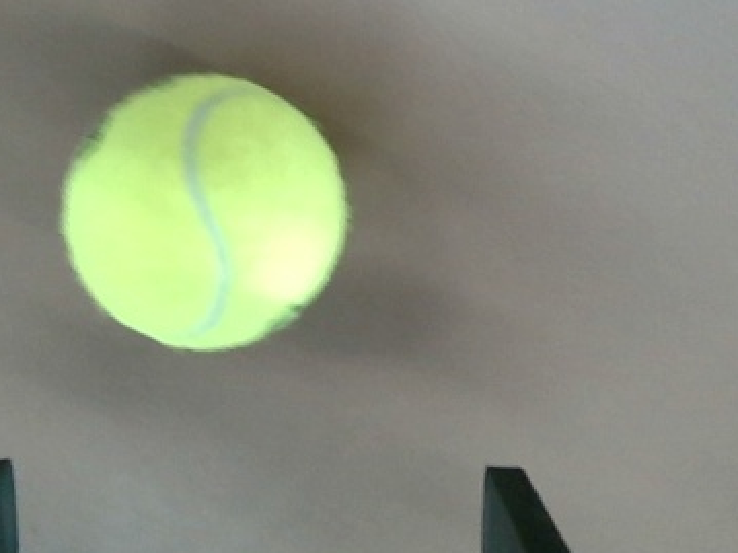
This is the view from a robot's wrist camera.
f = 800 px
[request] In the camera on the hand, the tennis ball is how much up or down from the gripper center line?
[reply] Up by 0.055 m
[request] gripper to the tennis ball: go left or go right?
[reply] Left
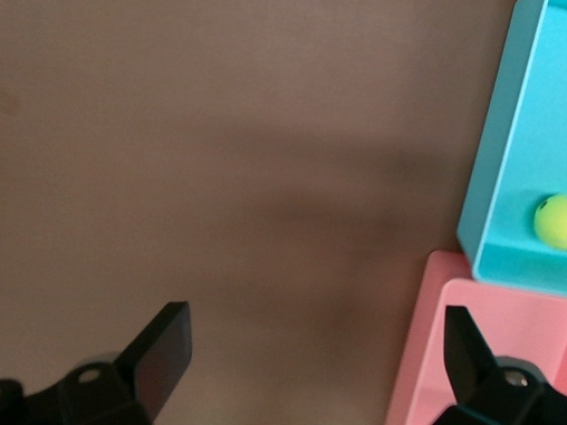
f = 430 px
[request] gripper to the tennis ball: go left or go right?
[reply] Right
